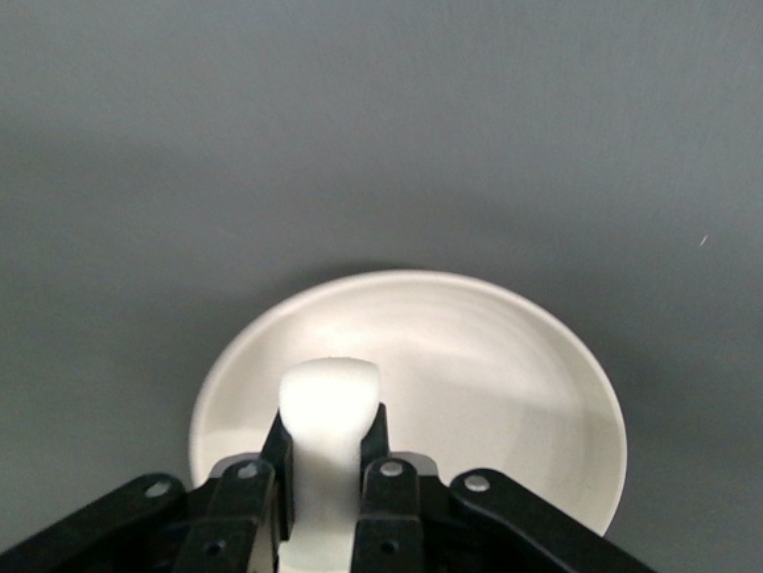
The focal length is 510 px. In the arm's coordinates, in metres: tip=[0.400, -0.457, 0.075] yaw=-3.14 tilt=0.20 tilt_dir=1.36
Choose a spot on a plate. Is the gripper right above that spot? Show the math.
Plate: at (491, 384)
Where the gripper would land: (333, 455)
Gap right in the picture ≈ 0.068 m
Gap up in the picture ≈ -0.023 m, ignoring height (the point only appears above the landing spot because of the viewpoint)
Picture right, in the arm's axes = (cos(yaw), sin(yaw)) = (cos(-3.14), sin(-3.14)) = (-1.000, -0.002)
Picture up, in the arm's axes = (-sin(yaw), cos(yaw)) = (0.002, -1.000)
Move = gap right · picture right + gap up · picture up = 0.068 · (-1.000, -0.002) + (-0.023) · (0.002, -1.000) = (-0.068, 0.023) m
Goal = tip + move = (0.400, -0.457) + (-0.068, 0.023) = (0.332, -0.434) m
Length of the move = √((-0.068)² + 0.023²) = 0.072 m
Lined up (within 0.02 m)? 0.072 ≥ 0.02, so no
